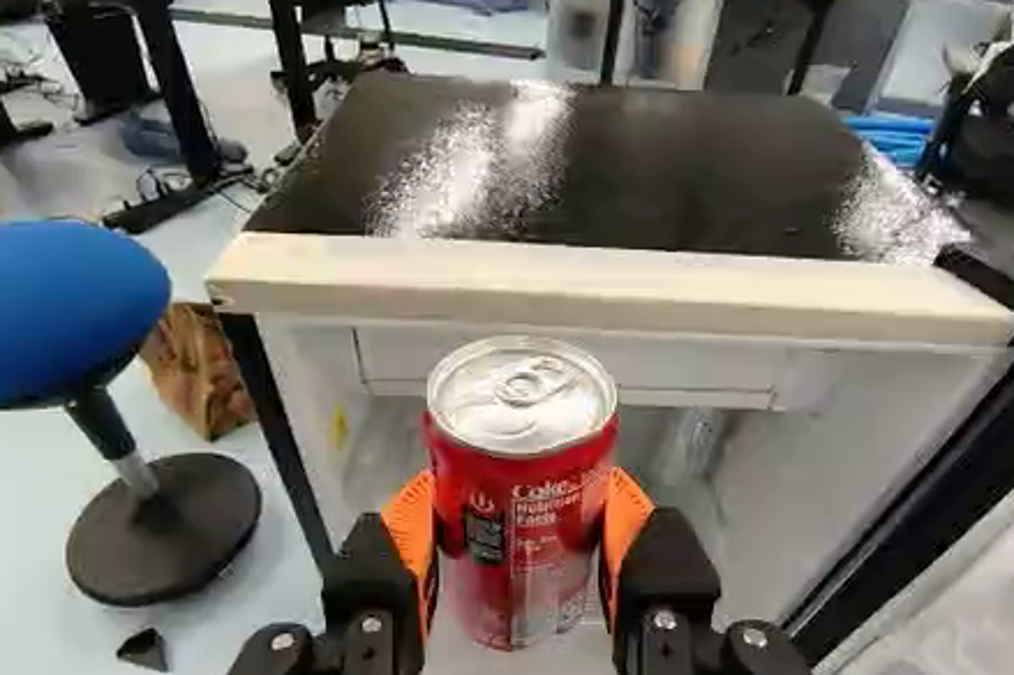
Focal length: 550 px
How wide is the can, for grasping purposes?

0.047 metres

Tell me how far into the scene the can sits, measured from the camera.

0.144 metres

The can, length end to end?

0.102 metres

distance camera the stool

0.589 metres

